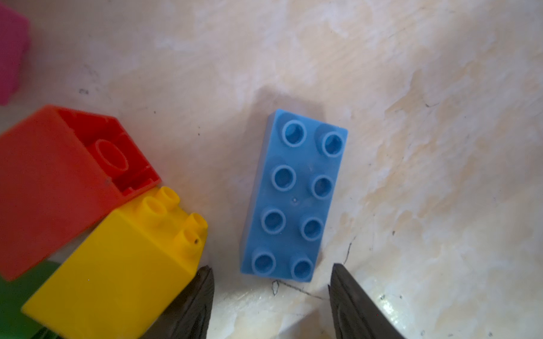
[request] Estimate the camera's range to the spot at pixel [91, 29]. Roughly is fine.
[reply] 8 cm
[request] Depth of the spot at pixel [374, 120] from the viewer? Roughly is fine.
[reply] 11 cm
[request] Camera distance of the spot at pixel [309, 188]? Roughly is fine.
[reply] 8 cm
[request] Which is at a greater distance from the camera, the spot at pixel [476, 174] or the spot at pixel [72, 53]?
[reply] the spot at pixel [476, 174]
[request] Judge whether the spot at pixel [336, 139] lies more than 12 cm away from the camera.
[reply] no
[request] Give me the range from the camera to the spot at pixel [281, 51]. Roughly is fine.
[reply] 9 cm
